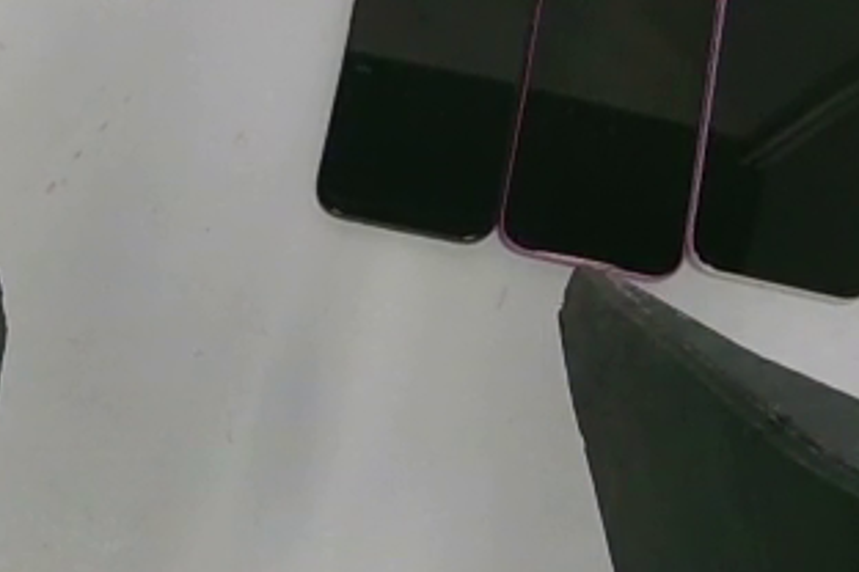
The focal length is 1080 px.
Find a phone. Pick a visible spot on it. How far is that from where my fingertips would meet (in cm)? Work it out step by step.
Where the fingertips would meet: at (278, 292), depth ≈ 14.9 cm
Phone: at (425, 108), depth ≈ 42.4 cm
Forward = object depth − fingertip depth = 42.4 − 14.9 = 27.5 cm
Right of the fingertips ≈ 5.5 cm
Down from the fingertips ≈ -4.1 cm
Total distance = √(forward² + right² + down²) = √(27.5² + 5.5² + (-4.1)²) = 28.3 cm
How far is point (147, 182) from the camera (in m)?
0.424
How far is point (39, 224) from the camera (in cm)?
42.0
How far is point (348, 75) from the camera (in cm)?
43.0
